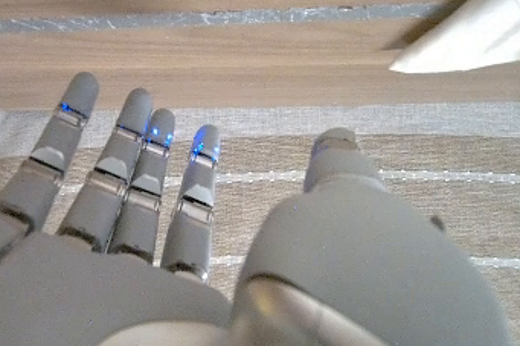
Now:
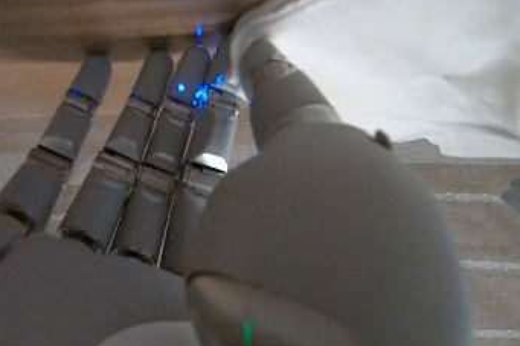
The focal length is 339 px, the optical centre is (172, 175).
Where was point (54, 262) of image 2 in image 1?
on the gripper
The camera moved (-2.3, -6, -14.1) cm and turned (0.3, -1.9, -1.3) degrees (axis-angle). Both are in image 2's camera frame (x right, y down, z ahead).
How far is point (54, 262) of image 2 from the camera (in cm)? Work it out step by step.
Match in image 1: it moves with the camera, so can't triangulate
Depth ≈ 6.9 cm
